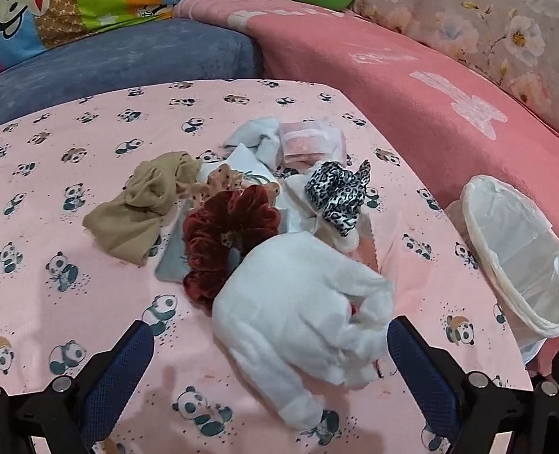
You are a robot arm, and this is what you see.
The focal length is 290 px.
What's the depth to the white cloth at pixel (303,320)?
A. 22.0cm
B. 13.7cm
B

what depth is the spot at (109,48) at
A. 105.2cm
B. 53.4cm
B

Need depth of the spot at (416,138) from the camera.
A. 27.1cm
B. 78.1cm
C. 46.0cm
C

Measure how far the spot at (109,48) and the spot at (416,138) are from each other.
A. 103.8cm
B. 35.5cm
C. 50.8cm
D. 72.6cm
D

